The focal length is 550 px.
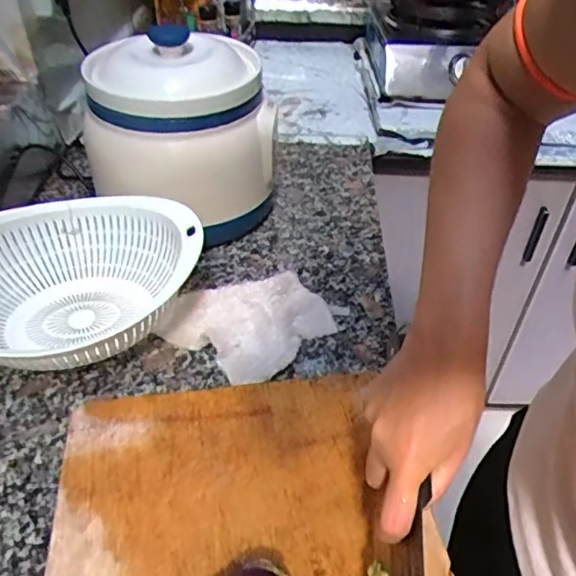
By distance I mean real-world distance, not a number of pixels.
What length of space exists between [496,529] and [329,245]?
14.97 inches

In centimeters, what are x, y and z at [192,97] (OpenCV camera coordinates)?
(-10.3, -20.5, 59.6)

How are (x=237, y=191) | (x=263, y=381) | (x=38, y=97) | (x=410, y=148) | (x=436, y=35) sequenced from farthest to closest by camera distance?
(x=436, y=35), (x=410, y=148), (x=38, y=97), (x=237, y=191), (x=263, y=381)

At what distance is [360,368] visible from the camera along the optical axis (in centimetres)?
58.0

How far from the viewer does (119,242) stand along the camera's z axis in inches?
25.93

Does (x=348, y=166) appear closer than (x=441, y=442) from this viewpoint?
No

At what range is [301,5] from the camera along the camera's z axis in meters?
1.323

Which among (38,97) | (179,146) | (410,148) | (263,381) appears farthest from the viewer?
(410,148)

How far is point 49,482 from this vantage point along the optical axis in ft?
1.564

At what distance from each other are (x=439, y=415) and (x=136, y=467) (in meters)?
0.269

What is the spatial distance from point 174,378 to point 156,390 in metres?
0.022

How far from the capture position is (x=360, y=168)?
2.883 ft

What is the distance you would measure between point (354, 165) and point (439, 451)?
0.639 metres

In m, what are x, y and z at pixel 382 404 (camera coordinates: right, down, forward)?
(0.058, 0.072, 0.342)

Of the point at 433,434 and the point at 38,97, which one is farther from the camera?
the point at 38,97

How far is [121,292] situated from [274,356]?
206mm

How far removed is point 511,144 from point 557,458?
0.203 m

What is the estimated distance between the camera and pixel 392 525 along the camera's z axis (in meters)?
0.309

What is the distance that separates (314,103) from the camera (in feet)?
3.672

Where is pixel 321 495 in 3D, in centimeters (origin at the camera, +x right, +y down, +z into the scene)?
(2.7, 16.9, 45.1)

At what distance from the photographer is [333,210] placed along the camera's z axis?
0.794m

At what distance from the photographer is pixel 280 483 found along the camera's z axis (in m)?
0.455

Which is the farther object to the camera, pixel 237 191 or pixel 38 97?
pixel 38 97
